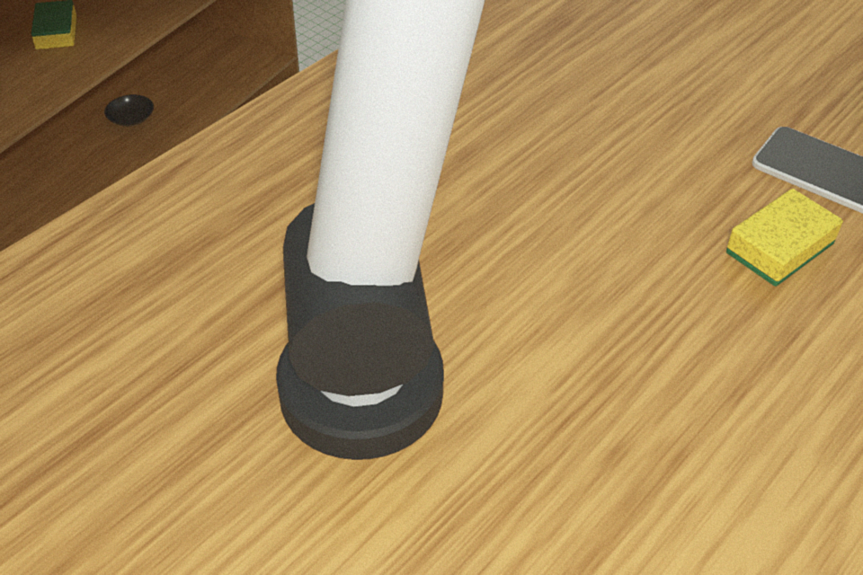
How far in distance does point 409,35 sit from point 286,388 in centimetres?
33.2

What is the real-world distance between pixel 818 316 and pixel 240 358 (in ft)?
1.602

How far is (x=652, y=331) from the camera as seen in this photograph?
0.888 meters

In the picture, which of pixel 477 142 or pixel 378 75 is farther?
pixel 477 142

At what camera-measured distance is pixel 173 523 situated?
2.490 feet

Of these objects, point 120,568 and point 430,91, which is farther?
point 120,568

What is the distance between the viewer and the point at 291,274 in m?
0.736

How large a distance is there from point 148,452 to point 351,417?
15.9cm

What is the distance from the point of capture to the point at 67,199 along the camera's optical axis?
1.727 meters

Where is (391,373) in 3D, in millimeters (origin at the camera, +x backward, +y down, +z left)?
(-740, 60, 28)

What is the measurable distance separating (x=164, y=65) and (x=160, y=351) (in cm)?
124.3

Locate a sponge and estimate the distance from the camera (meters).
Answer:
(783, 236), 0.925 meters

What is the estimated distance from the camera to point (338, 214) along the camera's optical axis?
2.170 feet

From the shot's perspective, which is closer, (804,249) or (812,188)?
(804,249)

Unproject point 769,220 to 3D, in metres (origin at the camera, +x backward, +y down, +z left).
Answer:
(-0.939, -0.059, -0.300)

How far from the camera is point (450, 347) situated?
87.4 cm

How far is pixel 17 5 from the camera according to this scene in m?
1.710

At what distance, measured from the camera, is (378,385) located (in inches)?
29.48
